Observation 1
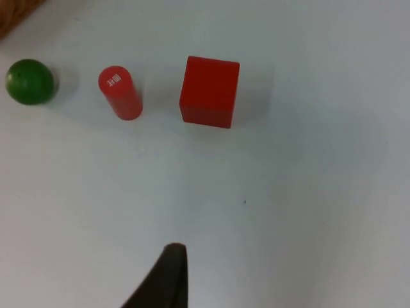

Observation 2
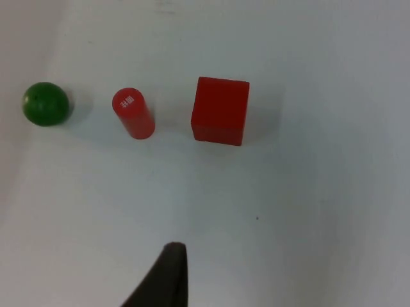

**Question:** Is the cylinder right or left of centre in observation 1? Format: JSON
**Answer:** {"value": "left"}

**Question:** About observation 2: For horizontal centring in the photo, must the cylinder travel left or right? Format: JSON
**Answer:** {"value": "right"}

